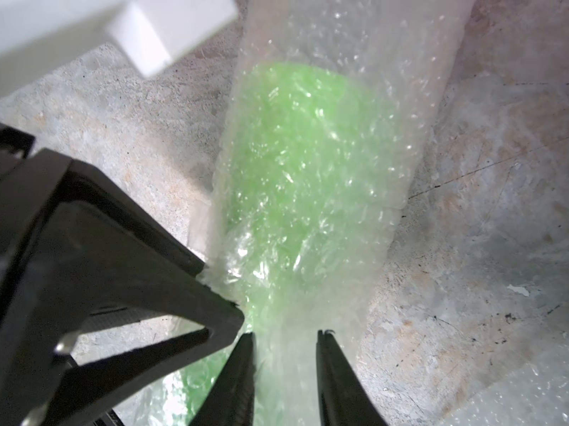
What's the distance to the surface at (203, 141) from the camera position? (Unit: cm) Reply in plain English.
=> It's 18.7 centimeters away.
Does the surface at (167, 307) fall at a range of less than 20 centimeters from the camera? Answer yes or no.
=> Yes
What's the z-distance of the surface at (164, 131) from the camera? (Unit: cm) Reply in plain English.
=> That's 19.4 centimeters.
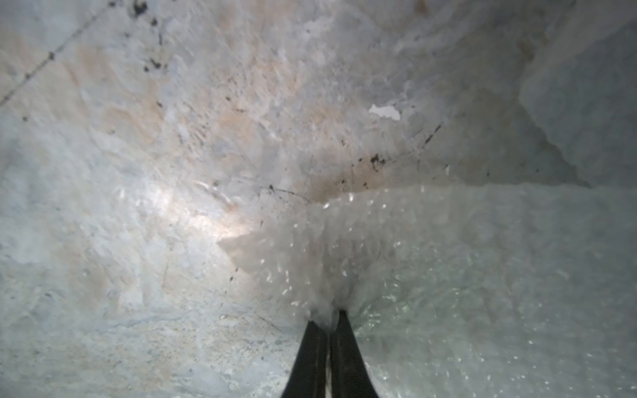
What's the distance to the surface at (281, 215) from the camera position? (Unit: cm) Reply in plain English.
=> It's 8.3 centimeters away.
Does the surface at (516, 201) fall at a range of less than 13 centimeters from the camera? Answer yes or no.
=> Yes
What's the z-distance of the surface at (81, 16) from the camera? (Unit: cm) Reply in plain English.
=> That's 6.7 centimeters.
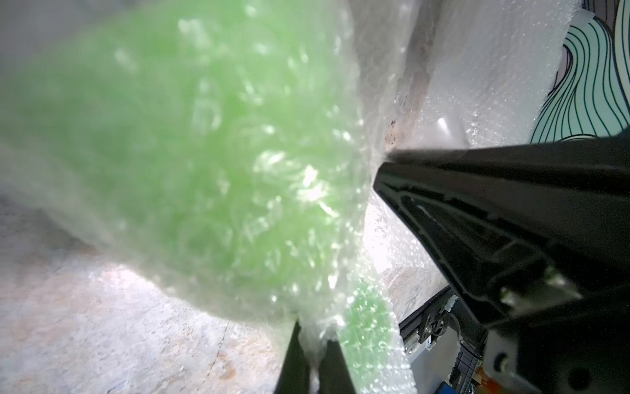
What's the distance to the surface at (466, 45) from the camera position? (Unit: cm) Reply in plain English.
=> It's 22.0 centimeters away.
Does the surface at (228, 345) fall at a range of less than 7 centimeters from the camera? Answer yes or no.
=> No
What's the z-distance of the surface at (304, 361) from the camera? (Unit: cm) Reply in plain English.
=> That's 7.1 centimeters.
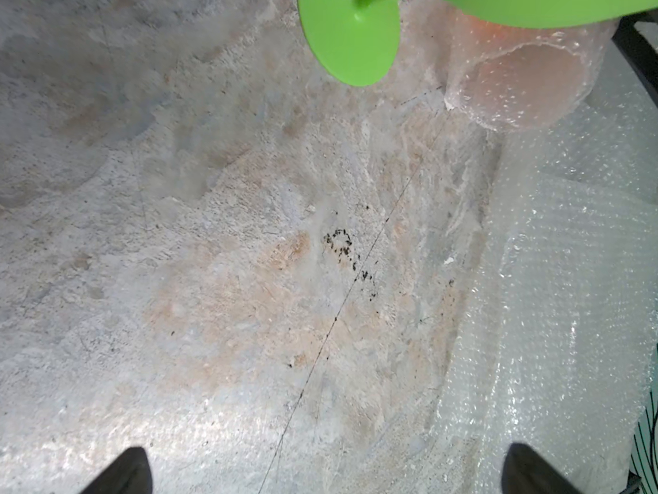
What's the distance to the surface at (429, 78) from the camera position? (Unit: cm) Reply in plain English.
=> It's 26.2 centimeters away.
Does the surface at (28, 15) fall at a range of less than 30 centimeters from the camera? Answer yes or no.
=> Yes
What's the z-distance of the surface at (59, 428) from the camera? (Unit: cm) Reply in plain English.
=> That's 15.7 centimeters.
